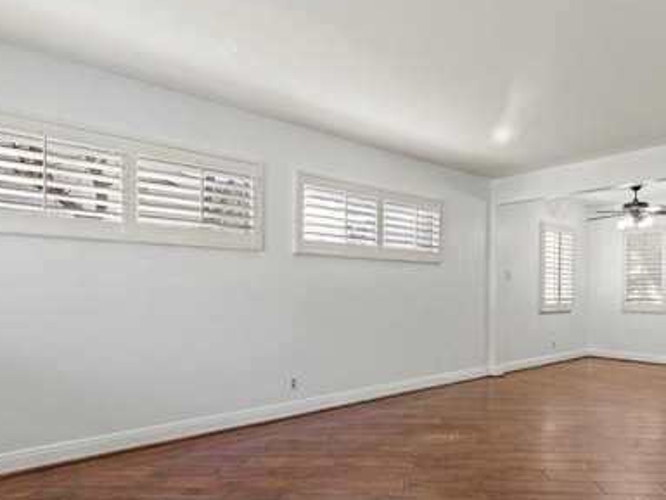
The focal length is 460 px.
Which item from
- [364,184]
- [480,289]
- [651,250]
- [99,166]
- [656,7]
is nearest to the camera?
[656,7]

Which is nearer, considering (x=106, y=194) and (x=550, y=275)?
(x=106, y=194)

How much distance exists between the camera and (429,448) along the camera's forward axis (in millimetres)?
3048

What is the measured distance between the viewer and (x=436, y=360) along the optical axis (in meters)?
5.16

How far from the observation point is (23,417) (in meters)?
3.04

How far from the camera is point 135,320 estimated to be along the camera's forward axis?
345cm

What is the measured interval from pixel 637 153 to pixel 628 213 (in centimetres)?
103

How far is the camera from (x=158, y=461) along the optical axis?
10.2 ft

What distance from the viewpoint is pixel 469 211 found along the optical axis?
567 cm

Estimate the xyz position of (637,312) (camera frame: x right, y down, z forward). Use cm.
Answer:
(502, 102, 676)

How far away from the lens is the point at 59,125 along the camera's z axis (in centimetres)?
332

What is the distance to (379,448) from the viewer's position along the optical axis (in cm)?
310

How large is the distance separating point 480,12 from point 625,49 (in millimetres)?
990

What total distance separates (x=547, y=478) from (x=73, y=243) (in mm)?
3338

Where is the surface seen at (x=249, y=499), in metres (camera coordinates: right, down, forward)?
(-0.43, 1.34, 2.42)

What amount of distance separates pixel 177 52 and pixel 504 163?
3.50 metres

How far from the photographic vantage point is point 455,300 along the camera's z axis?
5.42 metres

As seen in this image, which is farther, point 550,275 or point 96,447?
point 550,275

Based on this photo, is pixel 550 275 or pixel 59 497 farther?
pixel 550 275

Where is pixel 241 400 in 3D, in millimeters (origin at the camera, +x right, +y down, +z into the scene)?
(-723, 1256, 3815)

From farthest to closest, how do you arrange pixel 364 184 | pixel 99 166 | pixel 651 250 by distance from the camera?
pixel 651 250, pixel 364 184, pixel 99 166

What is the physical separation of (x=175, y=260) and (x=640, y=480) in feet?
11.4

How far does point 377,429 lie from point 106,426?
75.5 inches
